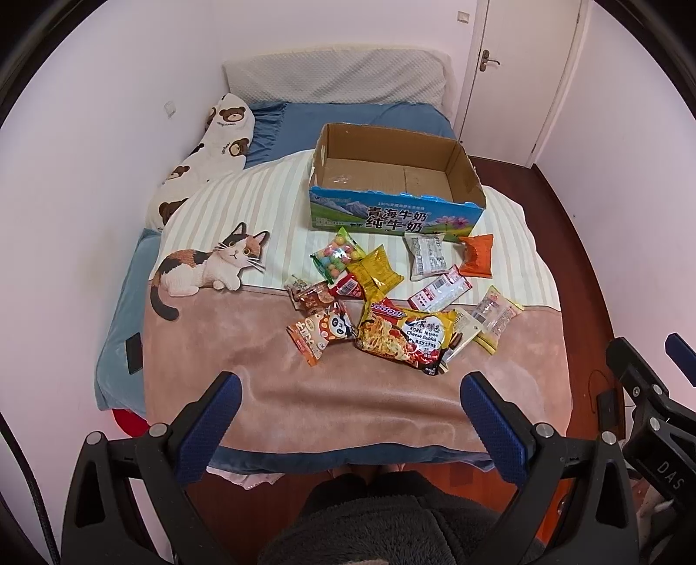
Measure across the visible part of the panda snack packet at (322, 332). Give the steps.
True size ≈ 11.7 cm
Edges: (297, 348), (348, 317)
Apparent size = √((348 - 297)² + (348 - 317)²) = 60 px
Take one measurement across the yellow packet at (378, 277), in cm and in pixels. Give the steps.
True size ≈ 9.0 cm
Edges: (365, 257), (387, 292)
Apparent size = √((387 - 365)² + (292 - 257)²) = 41 px
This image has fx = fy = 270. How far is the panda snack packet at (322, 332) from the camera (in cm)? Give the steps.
Distance = focal length · true size / apparent size = 270 · 11.7 / 60 = 52.6 cm
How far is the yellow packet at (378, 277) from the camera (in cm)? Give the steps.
Distance = focal length · true size / apparent size = 270 · 9.0 / 41 = 59.3 cm
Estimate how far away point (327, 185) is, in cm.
61.8
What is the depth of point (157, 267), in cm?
53.3
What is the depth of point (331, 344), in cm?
51.2
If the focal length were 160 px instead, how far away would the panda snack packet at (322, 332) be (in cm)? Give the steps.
Distance = focal length · true size / apparent size = 160 · 11.7 / 60 = 31.2 cm
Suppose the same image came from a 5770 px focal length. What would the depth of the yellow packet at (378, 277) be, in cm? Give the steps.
Distance = focal length · true size / apparent size = 5770 · 9.0 / 41 = 1266.6 cm
